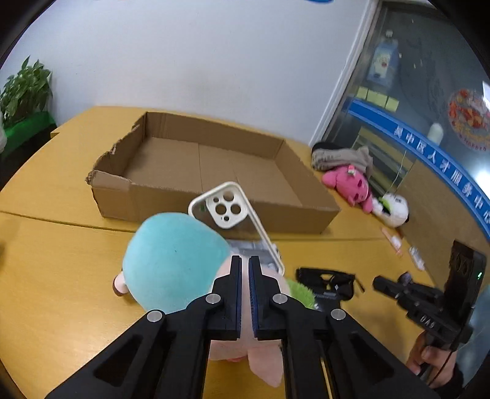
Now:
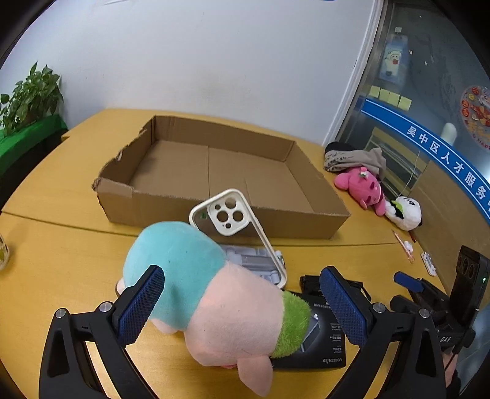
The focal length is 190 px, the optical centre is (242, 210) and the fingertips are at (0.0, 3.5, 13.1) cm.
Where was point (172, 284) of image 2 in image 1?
[180, 275]
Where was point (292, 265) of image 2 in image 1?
[287, 259]
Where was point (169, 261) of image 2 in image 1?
[176, 251]
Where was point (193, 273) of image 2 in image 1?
[201, 262]
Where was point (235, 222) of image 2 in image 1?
[233, 215]
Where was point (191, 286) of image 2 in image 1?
[200, 275]
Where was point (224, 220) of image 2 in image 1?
[222, 213]
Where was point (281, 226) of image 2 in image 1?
[275, 220]
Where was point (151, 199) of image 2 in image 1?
[149, 192]
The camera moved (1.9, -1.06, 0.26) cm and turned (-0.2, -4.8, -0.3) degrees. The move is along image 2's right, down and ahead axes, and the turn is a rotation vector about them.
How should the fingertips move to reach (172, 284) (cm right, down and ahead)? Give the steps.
In image 1: (180, 275)
Lens distortion: too large to triangulate
Estimated depth: about 13.3 cm
Right of the camera: about -5.4 cm
Down from the camera: about 5.8 cm
Offset = (right, down, depth) - fingertips = (-5.4, 5.8, 13.3) - (0.0, 3.5, 13.1) = (-5.4, 2.3, 0.2) cm
Is that point where the fingertips would close? no
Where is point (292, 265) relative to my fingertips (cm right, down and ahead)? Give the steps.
In image 1: (287, 259)
Lens distortion: too large to triangulate
Estimated depth: about 32.1 cm
Right of the camera: about 9.1 cm
Down from the camera: about 9.8 cm
Offset = (right, down, depth) - fingertips = (9.1, 9.8, 32.1) - (0.0, 3.5, 13.1) = (9.1, 6.3, 19.0) cm
Is that point where the fingertips would close? no
